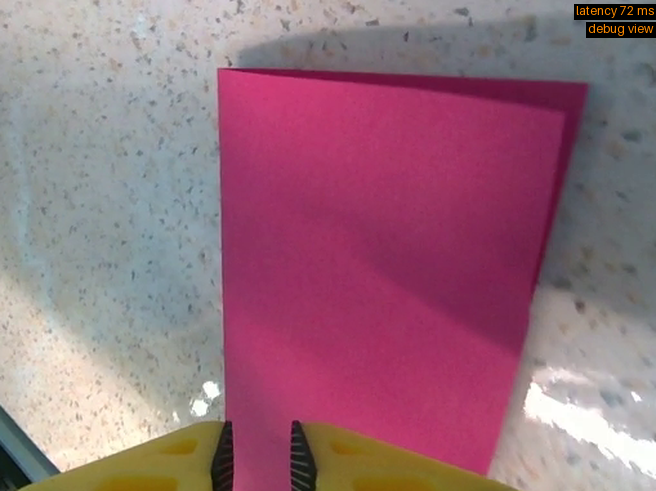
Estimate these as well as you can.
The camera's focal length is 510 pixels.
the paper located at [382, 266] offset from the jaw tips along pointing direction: 4.3 cm.
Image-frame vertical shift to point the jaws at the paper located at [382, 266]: Up.
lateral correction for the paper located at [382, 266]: Right.
